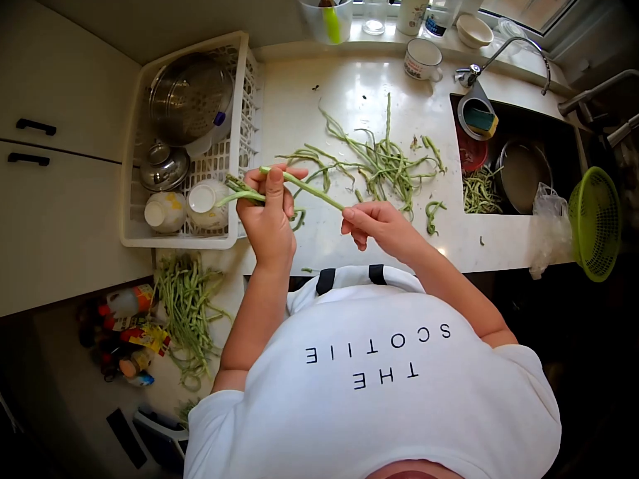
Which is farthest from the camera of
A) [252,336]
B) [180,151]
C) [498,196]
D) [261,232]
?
[498,196]

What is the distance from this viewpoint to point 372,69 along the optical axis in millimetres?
553

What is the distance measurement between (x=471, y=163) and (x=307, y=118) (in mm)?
590

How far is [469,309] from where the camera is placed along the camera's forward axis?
0.33m

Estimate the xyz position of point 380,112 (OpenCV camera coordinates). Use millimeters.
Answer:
(154, -311, 559)

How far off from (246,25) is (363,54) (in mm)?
319

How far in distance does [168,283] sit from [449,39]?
1.01m

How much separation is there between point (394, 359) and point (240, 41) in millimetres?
665

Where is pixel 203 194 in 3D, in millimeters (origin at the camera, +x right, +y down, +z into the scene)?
(-238, -91, 479)

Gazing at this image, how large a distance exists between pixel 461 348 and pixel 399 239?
17.1cm

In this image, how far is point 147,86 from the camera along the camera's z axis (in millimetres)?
476

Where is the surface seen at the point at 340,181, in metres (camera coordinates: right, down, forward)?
(0.049, -0.136, 0.582)

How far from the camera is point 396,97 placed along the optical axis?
1.801 feet

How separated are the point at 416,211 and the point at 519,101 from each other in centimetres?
48.9

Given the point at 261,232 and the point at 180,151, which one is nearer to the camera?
the point at 261,232

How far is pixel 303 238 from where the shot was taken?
60.6cm

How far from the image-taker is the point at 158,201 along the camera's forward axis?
51.8cm

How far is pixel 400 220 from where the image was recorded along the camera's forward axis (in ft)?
1.12

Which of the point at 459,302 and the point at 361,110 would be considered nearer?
the point at 459,302

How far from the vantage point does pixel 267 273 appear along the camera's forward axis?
1.044 ft

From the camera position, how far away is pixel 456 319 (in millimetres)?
245

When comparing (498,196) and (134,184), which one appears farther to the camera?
(498,196)

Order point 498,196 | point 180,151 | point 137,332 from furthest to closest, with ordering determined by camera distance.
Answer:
point 498,196 → point 137,332 → point 180,151
